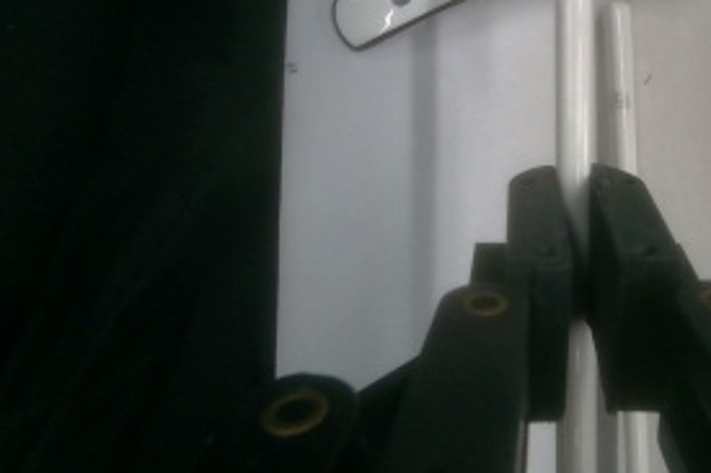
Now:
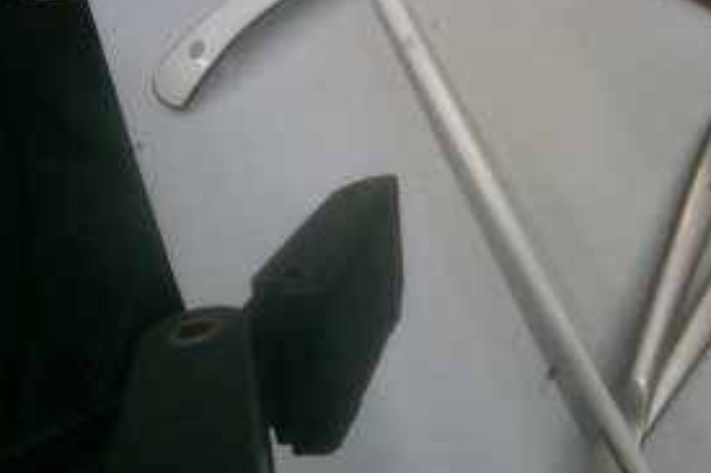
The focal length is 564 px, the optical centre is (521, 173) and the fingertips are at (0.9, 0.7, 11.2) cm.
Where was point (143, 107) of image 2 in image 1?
[312, 24]
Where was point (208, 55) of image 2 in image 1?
[412, 7]
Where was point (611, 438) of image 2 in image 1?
out of view
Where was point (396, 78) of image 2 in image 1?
[588, 131]
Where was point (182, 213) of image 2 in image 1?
[313, 166]
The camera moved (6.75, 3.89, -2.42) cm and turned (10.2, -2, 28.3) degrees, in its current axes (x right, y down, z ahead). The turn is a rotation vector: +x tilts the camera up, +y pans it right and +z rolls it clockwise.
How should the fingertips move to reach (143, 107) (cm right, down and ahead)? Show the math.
Match in image 1: (312, 24)
Lens distortion: small
Without the rotation = (312, 24) rotated by (-10.2, 2, -28.3) degrees = (316, 233)
Disparity in x = 316 - 143 = 173 px
Pixels from centre = 316 - 521 = -205 px
Depth = (focal length * move right - pixels from centre * move ahead) / disparity = (564 * 6.75 - (-205) * (-2.42)) / 173 = (3807 - 496.1) / 173 = 3310.9 / 173 = 19.1 cm
Right of the camera = (x - centre x) * depth / focal length = (143 - 521) * 19.1 / 564 = -12.8 cm
Down from the camera = (y - centre y) * depth / focal length = (107 - 173) * 19.1 / 564 = -2.2 cm
From the fingertips = (right, down, depth) - fingertips = (-12.8, -2.2, 19.1) - (0.9, 0.7, 11.2) = (-13.7, -2.9, 7.9) cm
Between the fingers? no
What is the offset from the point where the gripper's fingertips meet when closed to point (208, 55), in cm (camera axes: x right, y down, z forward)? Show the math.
Match in image 1: (412, 7)
Lens distortion: small
Without the rotation = (412, 7) rotated by (-10.2, 2, -28.3) degrees = (395, 172)
Disparity in x = 395 - 208 = 187 px
Pixels from centre = 395 - 521 = -126 px
Depth = (focal length * move right - pixels from centre * move ahead) / disparity = (564 * 6.75 - (-126) * (-2.42)) / 187 = (3807 - 304.92) / 187 = 3502.08 / 187 = 18.7 cm
Right of the camera ~ -10.5 cm
Down from the camera ~ -4.0 cm
From the fingertips = (right, down, depth) - fingertips = (-10.5, -4.0, 18.7) - (0.9, 0.7, 11.2) = (-11.4, -4.7, 7.5) cm
Between the fingers? no
